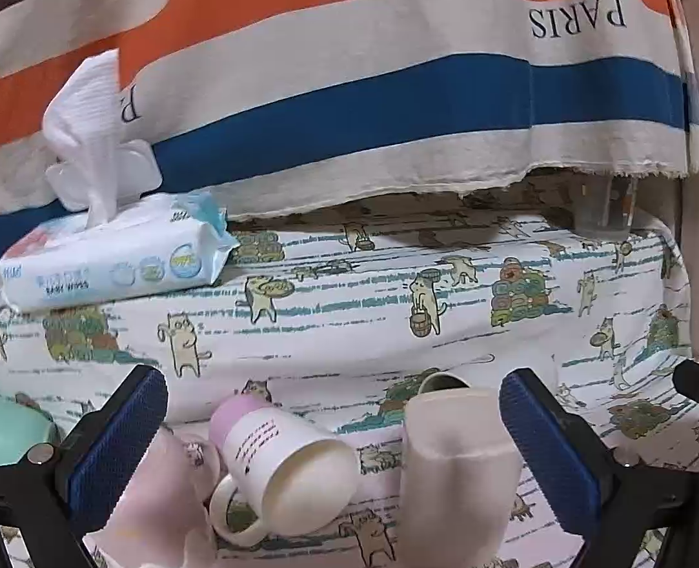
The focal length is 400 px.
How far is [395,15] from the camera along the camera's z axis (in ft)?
0.93

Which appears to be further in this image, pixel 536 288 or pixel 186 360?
pixel 536 288

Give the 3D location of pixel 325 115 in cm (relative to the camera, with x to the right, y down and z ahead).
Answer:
(-2.0, -14.8, 32.9)

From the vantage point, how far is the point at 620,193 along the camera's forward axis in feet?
1.17

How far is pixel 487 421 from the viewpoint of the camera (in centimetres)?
19.9

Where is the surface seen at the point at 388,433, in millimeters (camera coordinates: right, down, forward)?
(38, 140, 352)

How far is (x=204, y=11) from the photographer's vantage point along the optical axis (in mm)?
274

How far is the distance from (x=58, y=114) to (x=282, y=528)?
1.131 feet

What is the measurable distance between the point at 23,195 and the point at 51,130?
11.8 centimetres

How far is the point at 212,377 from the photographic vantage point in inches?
11.61

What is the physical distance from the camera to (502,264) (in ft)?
1.14

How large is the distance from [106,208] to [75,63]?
5.92 inches

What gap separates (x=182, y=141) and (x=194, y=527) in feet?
1.05

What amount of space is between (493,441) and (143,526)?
0.616 feet

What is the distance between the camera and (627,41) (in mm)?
264

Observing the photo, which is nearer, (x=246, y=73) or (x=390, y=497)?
(x=390, y=497)

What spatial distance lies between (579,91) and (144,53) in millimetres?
439

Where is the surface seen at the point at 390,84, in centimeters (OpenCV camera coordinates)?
(3.7, -17.4, 31.5)

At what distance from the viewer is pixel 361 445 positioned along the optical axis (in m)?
0.34

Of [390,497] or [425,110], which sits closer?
[390,497]

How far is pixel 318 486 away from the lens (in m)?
0.27

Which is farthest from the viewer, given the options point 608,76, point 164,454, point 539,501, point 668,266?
point 668,266

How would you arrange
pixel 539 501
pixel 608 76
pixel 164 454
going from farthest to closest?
pixel 608 76 > pixel 539 501 > pixel 164 454
